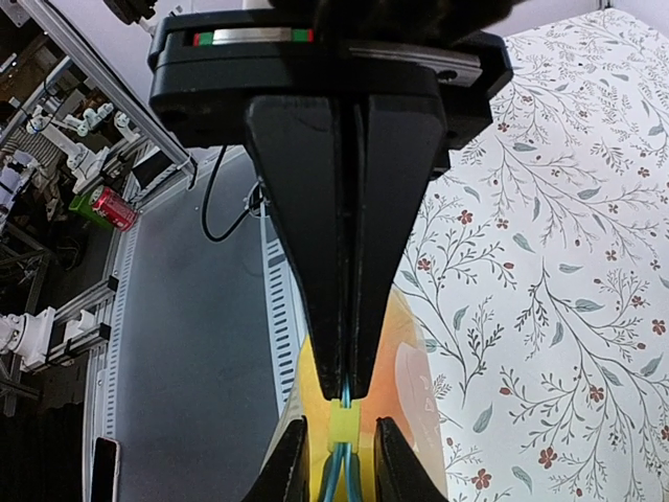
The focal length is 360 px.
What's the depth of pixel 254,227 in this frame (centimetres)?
54.8

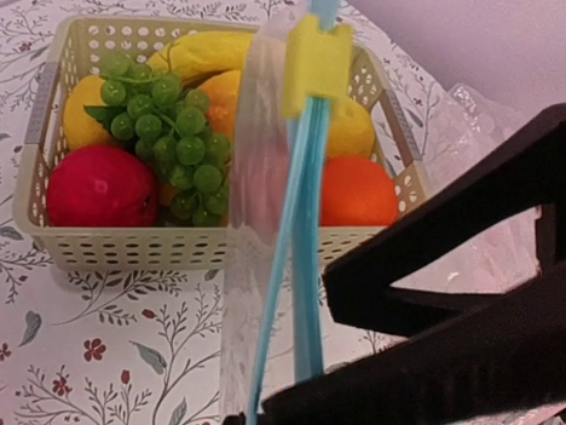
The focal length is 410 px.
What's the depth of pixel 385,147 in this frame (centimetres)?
37.5

